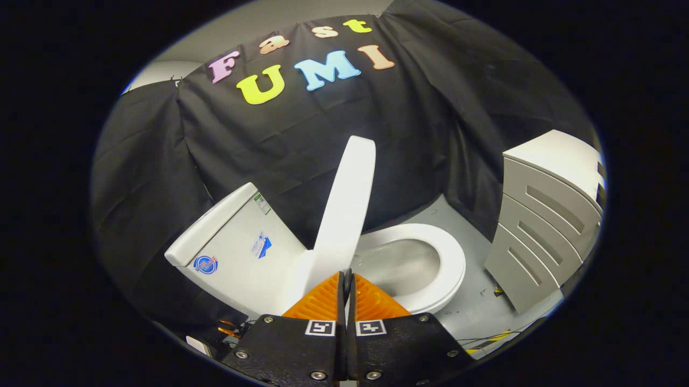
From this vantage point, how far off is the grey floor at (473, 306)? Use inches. 18.1
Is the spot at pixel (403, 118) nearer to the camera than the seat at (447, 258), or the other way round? seat at (447, 258)
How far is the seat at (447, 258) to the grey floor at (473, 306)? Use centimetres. 47.1
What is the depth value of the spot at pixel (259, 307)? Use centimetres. 27.3
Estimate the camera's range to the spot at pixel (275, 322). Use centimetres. 6.2
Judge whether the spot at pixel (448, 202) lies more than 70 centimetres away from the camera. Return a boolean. true
